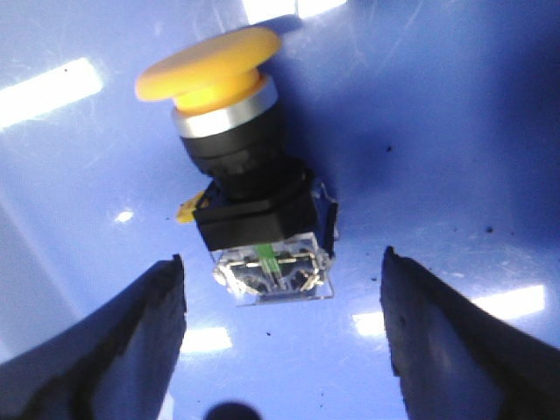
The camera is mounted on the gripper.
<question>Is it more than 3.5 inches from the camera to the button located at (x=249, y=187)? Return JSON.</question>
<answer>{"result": true}</answer>
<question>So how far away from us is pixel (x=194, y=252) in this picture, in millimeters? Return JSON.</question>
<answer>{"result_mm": 168}</answer>
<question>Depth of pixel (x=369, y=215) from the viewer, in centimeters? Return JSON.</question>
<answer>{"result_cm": 14.4}</answer>
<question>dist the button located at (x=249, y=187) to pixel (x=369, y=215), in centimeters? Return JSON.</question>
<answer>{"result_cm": 5.0}</answer>
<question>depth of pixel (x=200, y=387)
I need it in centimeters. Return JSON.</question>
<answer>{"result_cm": 21.1}</answer>
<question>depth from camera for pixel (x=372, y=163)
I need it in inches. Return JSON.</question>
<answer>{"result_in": 5.3}</answer>
